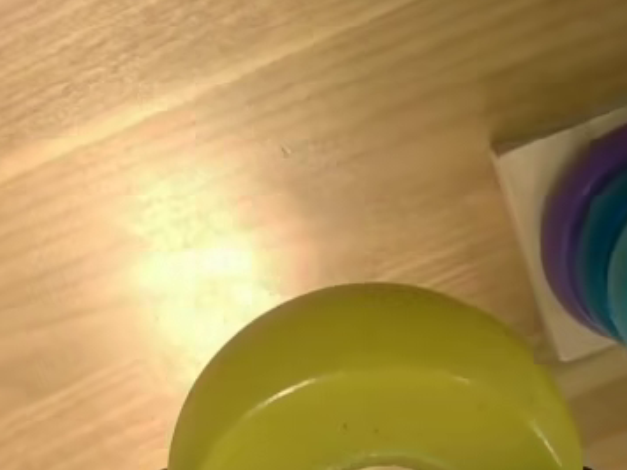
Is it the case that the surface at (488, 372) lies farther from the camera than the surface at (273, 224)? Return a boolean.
False

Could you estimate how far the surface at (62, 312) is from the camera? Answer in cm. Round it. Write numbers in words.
Twenty-six centimetres.

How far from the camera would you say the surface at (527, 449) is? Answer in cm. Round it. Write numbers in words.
Seven centimetres.

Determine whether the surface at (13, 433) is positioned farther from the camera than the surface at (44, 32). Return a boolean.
True

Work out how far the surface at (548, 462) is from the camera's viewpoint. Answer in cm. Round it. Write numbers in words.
Seven centimetres.

